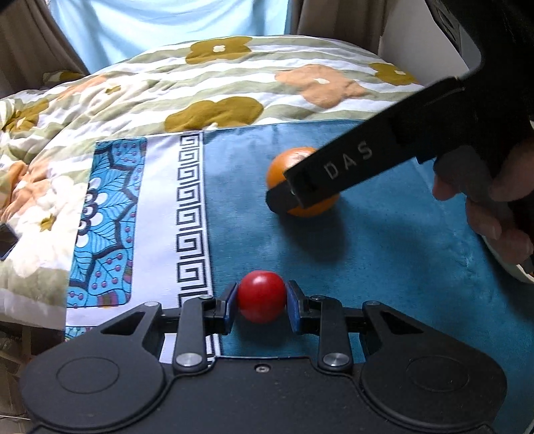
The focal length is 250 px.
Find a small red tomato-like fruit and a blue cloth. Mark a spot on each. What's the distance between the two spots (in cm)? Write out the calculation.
Small red tomato-like fruit: pixel (262, 297), depth ≈ 13.3 cm
Blue cloth: pixel (395, 246), depth ≈ 19.2 cm
Gap in the image plane ≈ 11.7 cm
Depth gap = 19.2 - 13.3 = 5.9 cm
Straight-line distance = √(gap in the image plane² + depth gap²) = √(11.7² + 5.9²) = 13.1 cm
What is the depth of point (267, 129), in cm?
26.3
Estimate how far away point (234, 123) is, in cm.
56.3
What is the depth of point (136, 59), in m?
0.78
